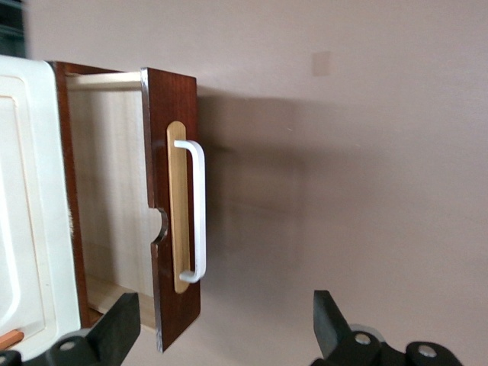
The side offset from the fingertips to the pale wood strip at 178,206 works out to 6.0cm left.
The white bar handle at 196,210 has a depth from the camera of 31.7cm.
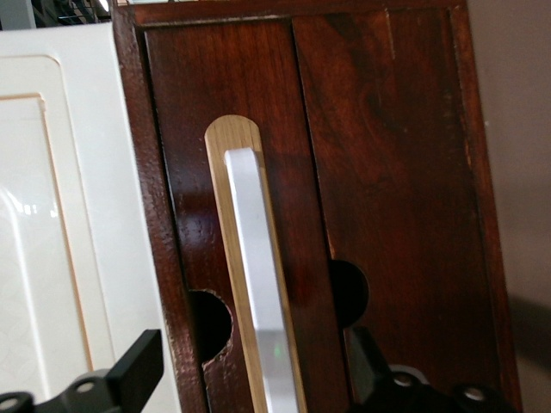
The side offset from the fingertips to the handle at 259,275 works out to 0.4cm right.
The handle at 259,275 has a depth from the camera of 14.9cm.
